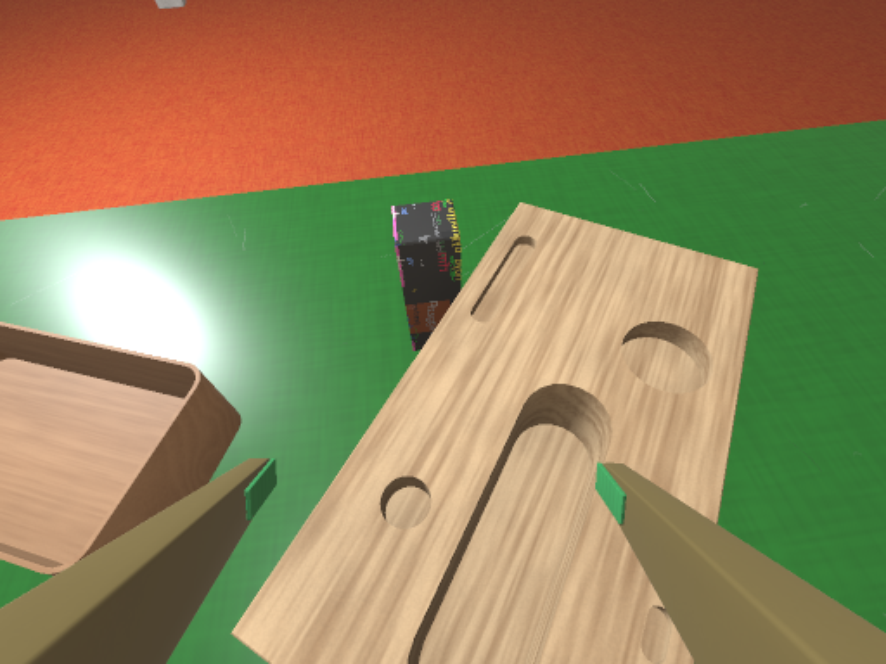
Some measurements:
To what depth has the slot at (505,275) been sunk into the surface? approx. 0.6 cm
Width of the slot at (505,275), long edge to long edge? approx. 1.1 cm
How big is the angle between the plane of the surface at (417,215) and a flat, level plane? approx. 0°
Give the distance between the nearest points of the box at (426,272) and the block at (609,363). approx. 0.6 cm
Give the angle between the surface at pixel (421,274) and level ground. approx. 90°
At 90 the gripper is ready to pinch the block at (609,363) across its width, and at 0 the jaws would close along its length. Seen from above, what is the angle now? approx. 62°
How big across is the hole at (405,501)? approx. 1.7 cm
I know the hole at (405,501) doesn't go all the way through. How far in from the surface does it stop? approx. 1.2 cm
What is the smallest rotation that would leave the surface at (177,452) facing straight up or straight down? approx. 90°
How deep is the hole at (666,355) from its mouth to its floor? approx. 1.1 cm
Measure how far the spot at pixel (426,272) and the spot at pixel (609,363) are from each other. approx. 9.0 cm
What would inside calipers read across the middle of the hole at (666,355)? approx. 3.4 cm
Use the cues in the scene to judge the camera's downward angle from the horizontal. approx. 53°
